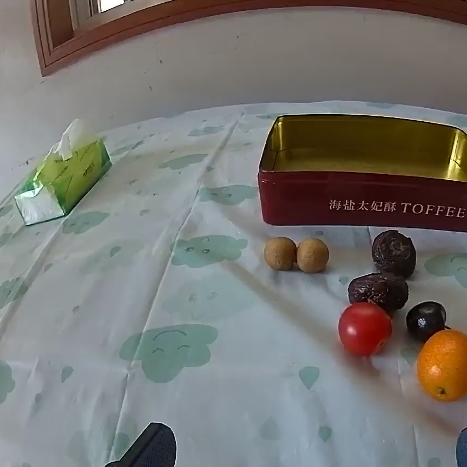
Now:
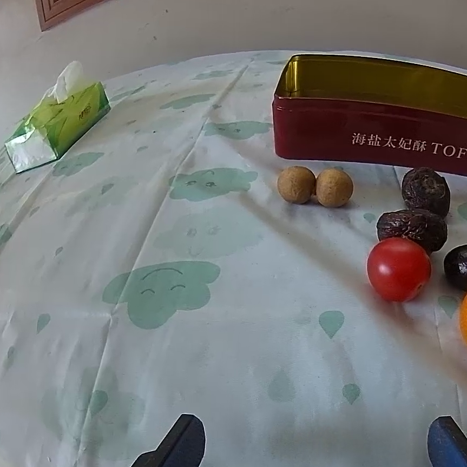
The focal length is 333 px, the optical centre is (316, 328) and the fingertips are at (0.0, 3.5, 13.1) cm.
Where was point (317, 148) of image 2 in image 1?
[299, 214]
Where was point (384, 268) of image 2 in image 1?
[352, 329]
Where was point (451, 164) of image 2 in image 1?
[420, 220]
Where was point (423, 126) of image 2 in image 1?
[392, 189]
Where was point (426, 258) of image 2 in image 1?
[387, 319]
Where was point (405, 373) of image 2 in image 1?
[369, 416]
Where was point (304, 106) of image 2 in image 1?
[286, 179]
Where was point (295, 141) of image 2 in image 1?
[279, 210]
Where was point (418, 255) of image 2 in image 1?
[379, 317]
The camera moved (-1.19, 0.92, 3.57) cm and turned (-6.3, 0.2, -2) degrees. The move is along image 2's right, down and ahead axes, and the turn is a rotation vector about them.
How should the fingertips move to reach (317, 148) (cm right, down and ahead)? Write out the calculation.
In image 1: (299, 214)
Lens distortion: too large to triangulate
Depth ~ 22.2 cm
Right of the camera ~ 0.1 cm
Down from the camera ~ -13.4 cm
From the fingertips = (right, down, depth) - fingertips = (0.1, -13.4, 22.2) - (0.0, 3.5, 13.1) = (0.1, -16.9, 9.1) cm
Between the fingers? no
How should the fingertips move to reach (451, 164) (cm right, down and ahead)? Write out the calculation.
In image 1: (420, 220)
Lens distortion: too large to triangulate
Depth ~ 22.5 cm
Right of the camera ~ 10.7 cm
Down from the camera ~ -12.9 cm
From the fingertips = (right, down, depth) - fingertips = (10.7, -12.9, 22.5) - (0.0, 3.5, 13.1) = (10.7, -16.4, 9.4) cm
Between the fingers? no
